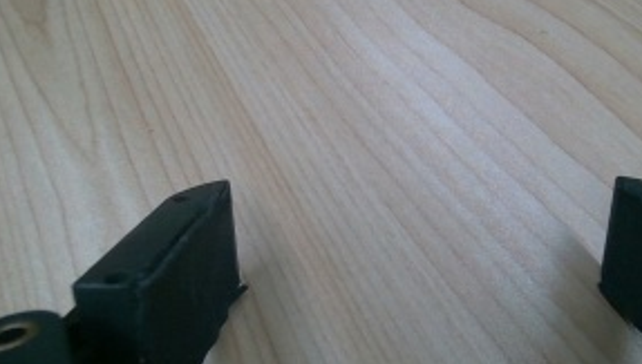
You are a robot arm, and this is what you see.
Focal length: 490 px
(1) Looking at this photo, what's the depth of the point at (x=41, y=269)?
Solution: The point at (x=41, y=269) sits 11.2 cm from the camera.
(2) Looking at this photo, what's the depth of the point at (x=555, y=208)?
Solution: The point at (x=555, y=208) sits 10.4 cm from the camera.
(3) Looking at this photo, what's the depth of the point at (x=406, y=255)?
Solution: The point at (x=406, y=255) sits 10.4 cm from the camera.
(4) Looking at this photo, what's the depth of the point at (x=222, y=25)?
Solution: The point at (x=222, y=25) sits 14.2 cm from the camera.
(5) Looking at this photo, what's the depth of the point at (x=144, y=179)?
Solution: The point at (x=144, y=179) sits 12.0 cm from the camera.
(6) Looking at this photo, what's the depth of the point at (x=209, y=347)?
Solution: The point at (x=209, y=347) sits 7.9 cm from the camera.
